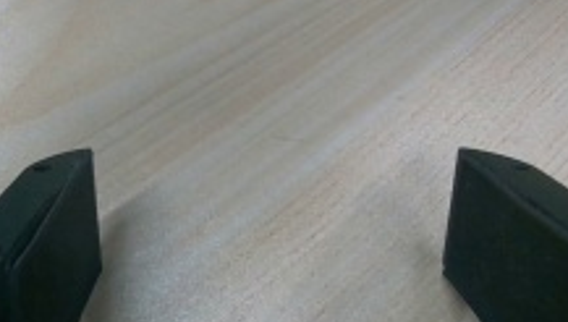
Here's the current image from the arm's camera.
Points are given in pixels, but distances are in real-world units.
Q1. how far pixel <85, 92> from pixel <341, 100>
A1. ~5.7 centimeters

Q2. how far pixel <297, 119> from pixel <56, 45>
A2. ~5.9 centimeters

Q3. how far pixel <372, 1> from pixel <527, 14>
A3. ~3.8 centimeters

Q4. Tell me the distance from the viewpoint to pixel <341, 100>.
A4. Looks like 12.8 centimeters.

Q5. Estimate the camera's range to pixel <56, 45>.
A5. Around 12.9 centimeters.

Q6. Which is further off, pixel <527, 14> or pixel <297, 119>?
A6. The more distant is pixel <527, 14>.

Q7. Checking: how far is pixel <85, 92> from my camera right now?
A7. 12.3 centimeters or so.

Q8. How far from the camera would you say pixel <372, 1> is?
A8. Roughly 14.4 centimeters from the viewpoint.

